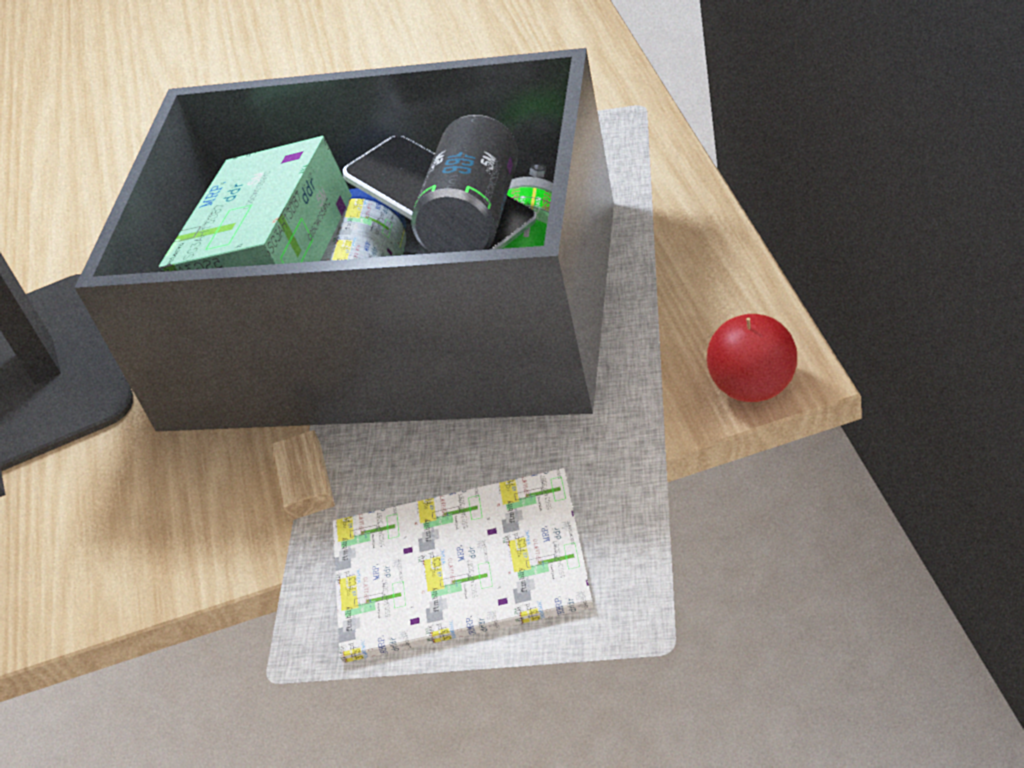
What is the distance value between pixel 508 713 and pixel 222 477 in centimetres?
98.8

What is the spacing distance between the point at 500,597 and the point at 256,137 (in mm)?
513

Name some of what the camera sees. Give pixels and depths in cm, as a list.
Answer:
- box [265,211]: 112.3 cm
- can [466,186]: 106.2 cm

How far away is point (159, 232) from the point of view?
1.198 meters

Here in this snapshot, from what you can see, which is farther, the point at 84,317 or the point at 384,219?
the point at 84,317

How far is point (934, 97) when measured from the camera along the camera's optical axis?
1483 millimetres

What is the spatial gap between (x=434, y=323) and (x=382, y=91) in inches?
10.37

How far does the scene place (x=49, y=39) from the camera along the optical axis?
5.615 feet

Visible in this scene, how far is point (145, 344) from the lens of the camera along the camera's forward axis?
111.7cm

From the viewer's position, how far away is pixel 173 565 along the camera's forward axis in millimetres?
1092

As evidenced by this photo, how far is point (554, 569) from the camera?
100.8 centimetres

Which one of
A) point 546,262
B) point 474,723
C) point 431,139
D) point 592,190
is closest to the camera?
point 546,262

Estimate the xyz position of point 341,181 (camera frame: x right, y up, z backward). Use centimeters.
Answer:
(-14.9, 17.7, -122.2)

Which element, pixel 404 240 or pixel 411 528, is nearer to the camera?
pixel 411 528

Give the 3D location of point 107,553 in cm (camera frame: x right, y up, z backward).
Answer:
(-32.3, -13.5, -111.4)

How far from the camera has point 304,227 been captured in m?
1.144

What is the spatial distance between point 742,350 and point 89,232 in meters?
0.717

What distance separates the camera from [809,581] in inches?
81.77
